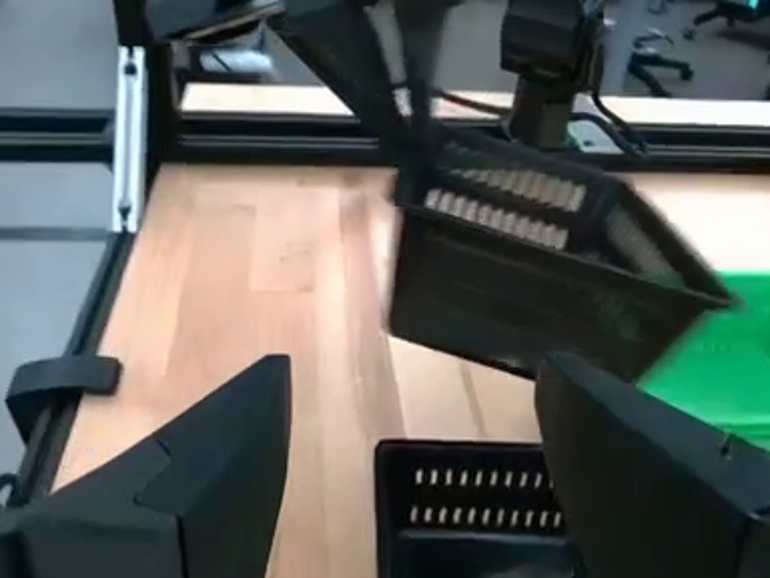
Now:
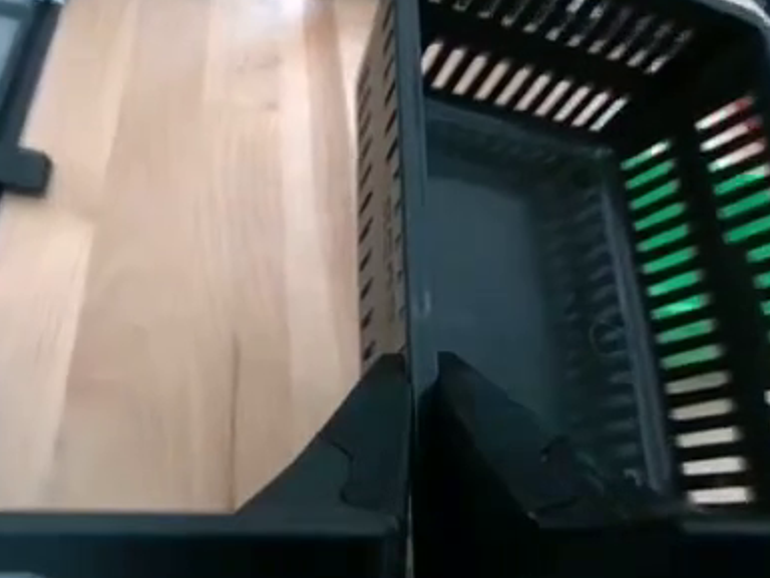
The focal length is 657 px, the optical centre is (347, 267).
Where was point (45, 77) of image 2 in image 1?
[120, 295]
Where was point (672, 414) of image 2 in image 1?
hidden
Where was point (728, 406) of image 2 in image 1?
hidden
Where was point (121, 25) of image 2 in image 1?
[182, 242]
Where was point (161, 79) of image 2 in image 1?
[214, 281]
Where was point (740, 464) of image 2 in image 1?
hidden
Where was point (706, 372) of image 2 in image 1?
hidden
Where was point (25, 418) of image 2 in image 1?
out of view
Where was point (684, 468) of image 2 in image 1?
hidden
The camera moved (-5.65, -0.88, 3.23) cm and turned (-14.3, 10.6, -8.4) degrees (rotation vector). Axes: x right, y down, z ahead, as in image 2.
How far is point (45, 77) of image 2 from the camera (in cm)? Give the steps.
In image 1: (120, 295)
Lens distortion: small
Corrected for the turn = (120, 295) rotated by (14.3, -10.6, 8.4) degrees = (-25, 76)
Shift in x = -25 - 45 = -70 px
Pixels from centre = -25 - 347 = -372 px
Depth = (focal length · move right - pixels from centre · move ahead) / shift = (657 · (-5.65) - (-372) · 3.23) / (-70) = (-3712.05 - (-1201.56)) / (-70) = -2510.49 / (-70) = 35.9 cm
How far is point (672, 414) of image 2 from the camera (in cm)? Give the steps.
In image 1: hidden, so can't triangulate
Depth ≈ 18.2 cm
